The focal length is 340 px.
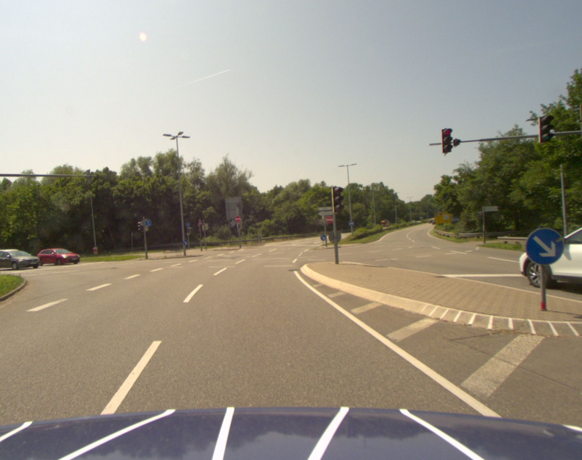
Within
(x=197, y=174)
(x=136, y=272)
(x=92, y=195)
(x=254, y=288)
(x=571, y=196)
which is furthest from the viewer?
(x=197, y=174)

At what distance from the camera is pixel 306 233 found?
7395cm

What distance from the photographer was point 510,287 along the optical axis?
33.5ft

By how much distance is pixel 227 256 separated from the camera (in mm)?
25575

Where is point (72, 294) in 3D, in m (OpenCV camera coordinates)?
(-6.74, 1.97, 9.27)

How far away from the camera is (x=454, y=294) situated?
8275 millimetres

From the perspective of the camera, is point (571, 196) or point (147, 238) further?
point (147, 238)

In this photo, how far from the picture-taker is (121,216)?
150 feet

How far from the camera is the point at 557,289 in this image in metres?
9.90

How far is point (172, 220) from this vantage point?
5027 centimetres

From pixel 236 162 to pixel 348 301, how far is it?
69329 millimetres

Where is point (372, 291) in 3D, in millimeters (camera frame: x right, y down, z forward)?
(1882, 1527, 8778)

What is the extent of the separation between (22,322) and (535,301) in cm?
1035

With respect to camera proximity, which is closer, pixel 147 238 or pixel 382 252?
pixel 382 252

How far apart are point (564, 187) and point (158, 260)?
27.9 metres

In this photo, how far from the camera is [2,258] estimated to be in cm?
2201

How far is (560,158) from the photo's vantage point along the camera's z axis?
22.7m

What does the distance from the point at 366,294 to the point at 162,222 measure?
45787 millimetres

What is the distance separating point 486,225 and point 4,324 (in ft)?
139

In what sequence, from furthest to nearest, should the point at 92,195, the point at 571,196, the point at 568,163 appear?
the point at 92,195
the point at 571,196
the point at 568,163

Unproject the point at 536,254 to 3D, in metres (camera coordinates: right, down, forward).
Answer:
(3.74, 0.40, 6.10)

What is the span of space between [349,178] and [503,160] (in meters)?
16.4

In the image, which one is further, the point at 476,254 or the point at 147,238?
the point at 147,238
